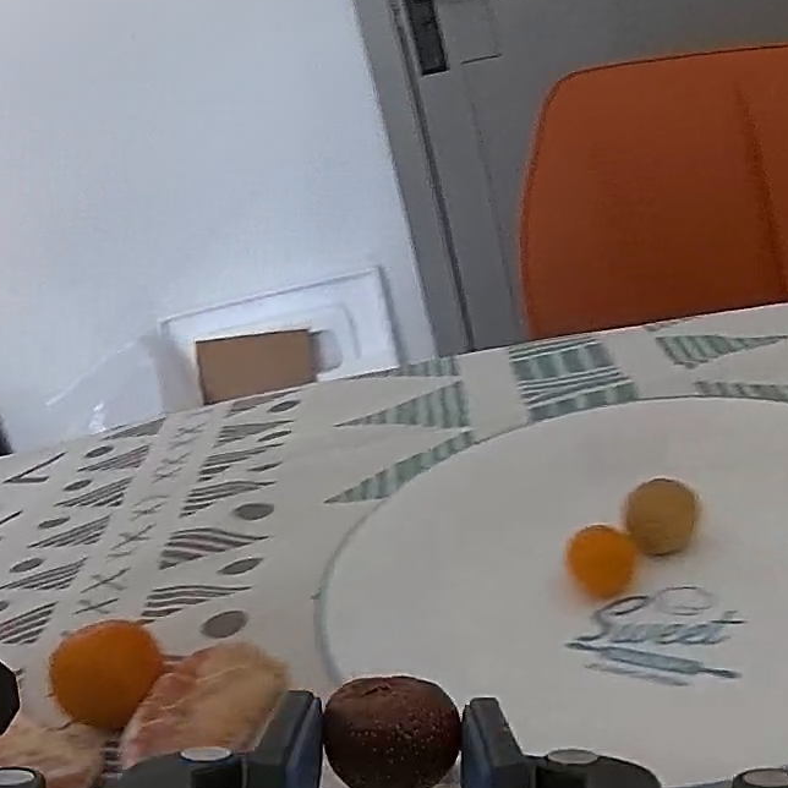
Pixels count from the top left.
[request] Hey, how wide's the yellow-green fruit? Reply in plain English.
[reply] It measures about 1.0 inches.
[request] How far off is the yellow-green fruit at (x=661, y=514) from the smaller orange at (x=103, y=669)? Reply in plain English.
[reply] Looks like 7.7 inches.
